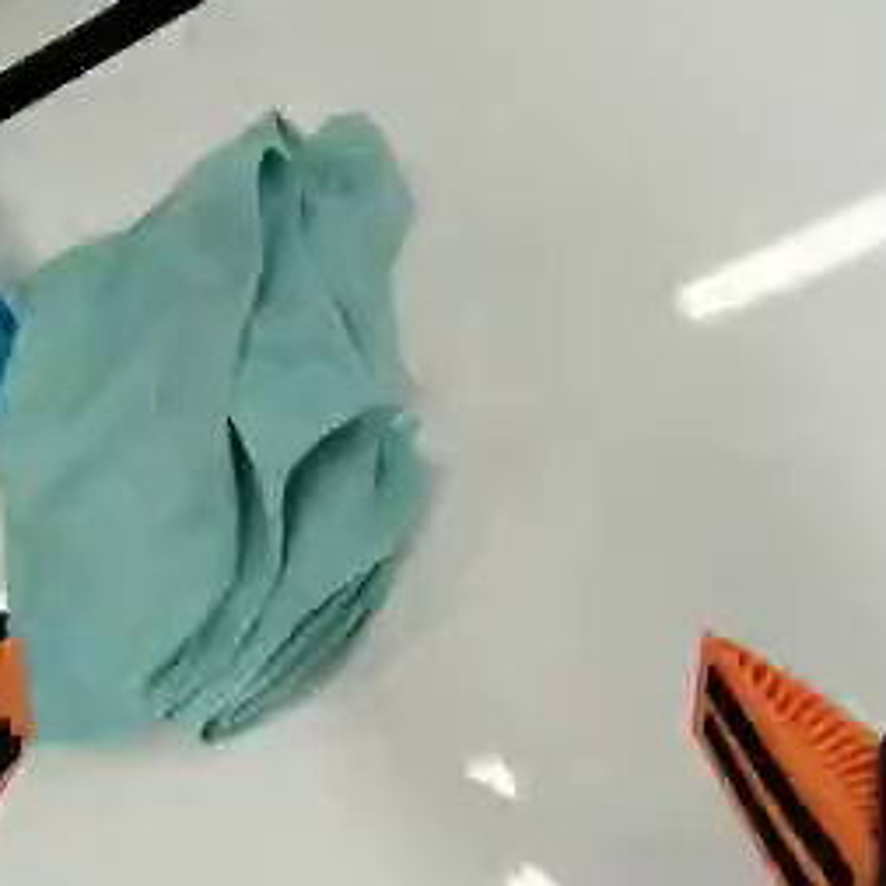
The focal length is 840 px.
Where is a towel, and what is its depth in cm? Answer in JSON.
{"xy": [218, 446], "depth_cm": 32.2}
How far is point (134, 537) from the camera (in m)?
0.33
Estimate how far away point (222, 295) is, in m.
0.34
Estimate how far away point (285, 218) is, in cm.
35.8
